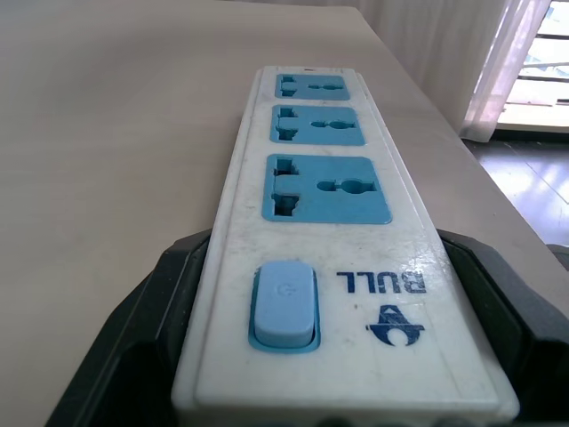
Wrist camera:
How far away does the switch sit from the point where this was shot?
A. 98 millimeters
B. 66 millimeters
C. 220 millimeters
D. 147 millimeters
=> B
Depth of the power strip from the viewer?
A. 67 millimeters
B. 160 millimeters
C. 104 millimeters
=> A
What would a ruler say the switch is, lengthwise? Measure in mm.
=> 17 millimeters
How far apart are the switch at column 285, row 304 and the power strip at column 332, row 318 in real space, point to point?
A. 21 millimeters
B. 100 millimeters
C. 46 millimeters
D. 10 millimeters
=> D
